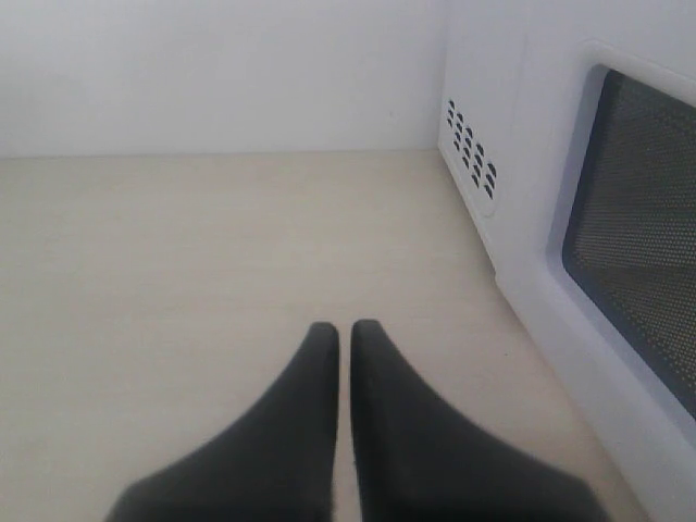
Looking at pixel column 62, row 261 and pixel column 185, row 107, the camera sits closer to pixel column 62, row 261.
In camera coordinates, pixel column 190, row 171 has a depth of 64 centimeters.
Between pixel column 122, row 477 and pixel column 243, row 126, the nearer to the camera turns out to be pixel column 122, row 477.
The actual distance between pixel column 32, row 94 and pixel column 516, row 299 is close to 57 centimeters.
